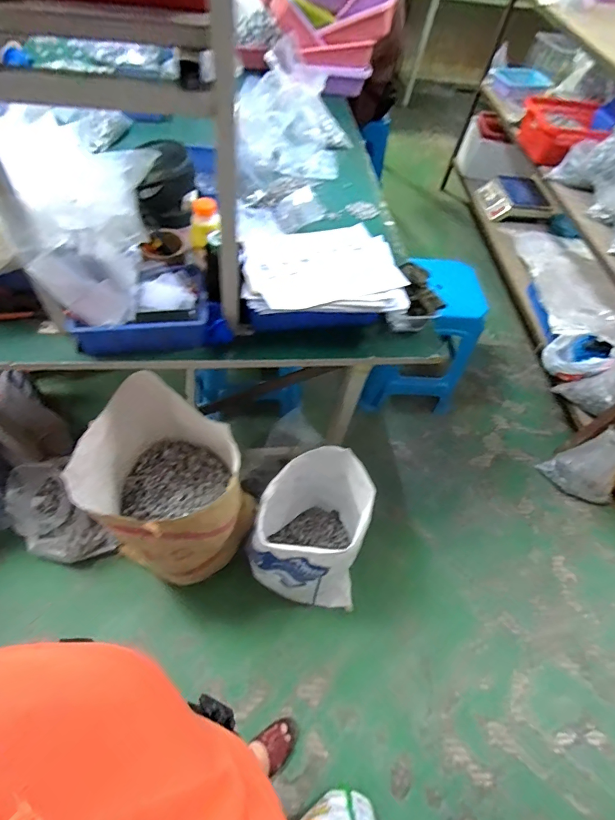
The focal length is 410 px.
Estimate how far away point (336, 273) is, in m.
0.840
